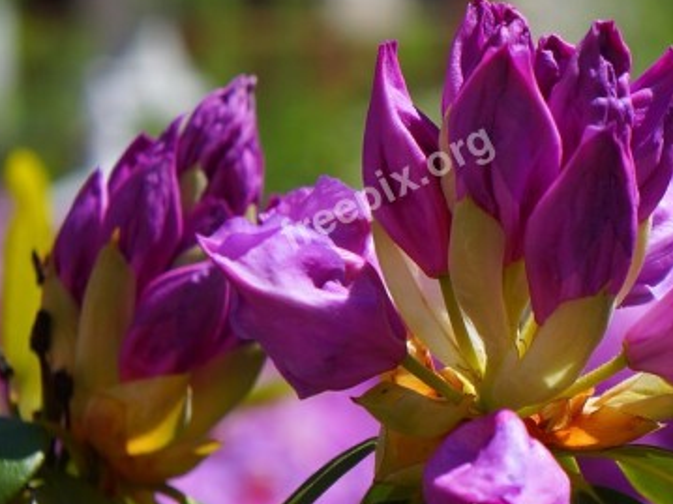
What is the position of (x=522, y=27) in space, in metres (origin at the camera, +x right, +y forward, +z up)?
(0.05, 0.46, 0.06)

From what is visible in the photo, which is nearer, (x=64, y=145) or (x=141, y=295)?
(x=141, y=295)

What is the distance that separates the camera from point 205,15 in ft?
8.06

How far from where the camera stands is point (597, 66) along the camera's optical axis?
445 mm

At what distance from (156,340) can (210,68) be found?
6.31ft

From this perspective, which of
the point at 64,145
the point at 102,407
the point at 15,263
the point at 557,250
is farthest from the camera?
the point at 64,145

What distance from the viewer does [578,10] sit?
3.87 metres

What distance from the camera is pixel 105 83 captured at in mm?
2328

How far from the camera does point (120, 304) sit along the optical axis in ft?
1.72

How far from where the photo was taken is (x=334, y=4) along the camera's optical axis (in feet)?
9.62

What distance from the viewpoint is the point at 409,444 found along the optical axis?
462 mm

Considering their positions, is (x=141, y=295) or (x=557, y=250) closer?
(x=557, y=250)

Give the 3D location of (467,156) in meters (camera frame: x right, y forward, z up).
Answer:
(0.04, 0.45, 0.03)

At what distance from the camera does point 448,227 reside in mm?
472

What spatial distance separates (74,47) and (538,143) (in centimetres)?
217

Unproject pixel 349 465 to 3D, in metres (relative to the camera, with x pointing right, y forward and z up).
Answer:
(0.00, 0.47, -0.06)

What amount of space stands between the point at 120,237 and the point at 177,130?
0.15 feet

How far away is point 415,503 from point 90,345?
0.43ft

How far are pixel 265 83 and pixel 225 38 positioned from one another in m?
0.44

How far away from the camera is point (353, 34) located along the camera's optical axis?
2899 millimetres

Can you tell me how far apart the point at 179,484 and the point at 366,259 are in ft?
1.30

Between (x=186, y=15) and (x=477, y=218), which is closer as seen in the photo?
(x=477, y=218)

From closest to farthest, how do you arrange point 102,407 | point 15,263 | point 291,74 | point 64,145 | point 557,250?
point 557,250 → point 102,407 → point 15,263 → point 64,145 → point 291,74
